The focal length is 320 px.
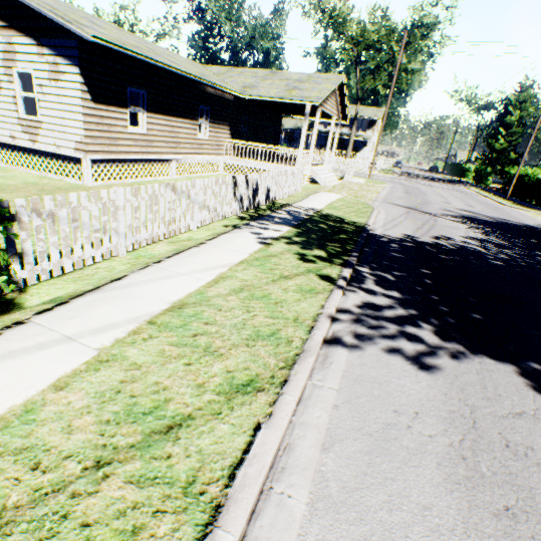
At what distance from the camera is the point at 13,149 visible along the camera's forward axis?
12.4 metres

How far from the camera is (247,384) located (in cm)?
328

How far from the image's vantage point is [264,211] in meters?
11.7

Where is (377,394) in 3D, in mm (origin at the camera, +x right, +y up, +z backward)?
(1190, -1386, -3609)

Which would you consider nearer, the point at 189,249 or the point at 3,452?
the point at 3,452

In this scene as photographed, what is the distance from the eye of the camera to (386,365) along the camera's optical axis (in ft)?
13.6

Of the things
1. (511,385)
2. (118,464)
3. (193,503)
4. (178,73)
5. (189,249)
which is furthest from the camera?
(178,73)

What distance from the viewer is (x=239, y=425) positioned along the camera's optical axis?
111 inches

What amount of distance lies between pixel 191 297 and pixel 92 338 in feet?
4.94

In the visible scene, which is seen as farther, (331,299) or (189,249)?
(189,249)

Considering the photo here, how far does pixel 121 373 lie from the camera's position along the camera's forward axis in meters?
3.16

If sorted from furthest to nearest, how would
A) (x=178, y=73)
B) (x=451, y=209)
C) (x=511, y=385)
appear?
(x=451, y=209)
(x=178, y=73)
(x=511, y=385)

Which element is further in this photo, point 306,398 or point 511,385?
point 511,385

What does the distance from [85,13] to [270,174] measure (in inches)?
463

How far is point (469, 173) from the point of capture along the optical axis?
62.6m

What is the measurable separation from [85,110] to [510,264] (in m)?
14.3

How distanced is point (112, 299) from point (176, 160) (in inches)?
521

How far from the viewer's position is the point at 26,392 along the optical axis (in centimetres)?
278

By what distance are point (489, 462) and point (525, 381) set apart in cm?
181

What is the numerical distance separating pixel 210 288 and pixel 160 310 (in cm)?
101

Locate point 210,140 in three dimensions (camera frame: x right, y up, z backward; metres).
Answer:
(-3.46, 7.43, -18.22)

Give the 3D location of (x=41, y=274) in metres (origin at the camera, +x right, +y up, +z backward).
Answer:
(-3.39, -0.06, -4.64)

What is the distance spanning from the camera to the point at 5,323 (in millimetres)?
3599
